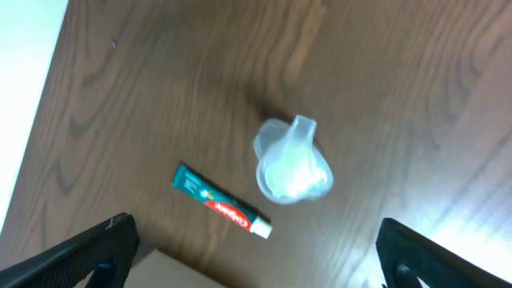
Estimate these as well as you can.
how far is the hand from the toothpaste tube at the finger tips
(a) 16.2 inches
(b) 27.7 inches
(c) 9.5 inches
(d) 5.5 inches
c
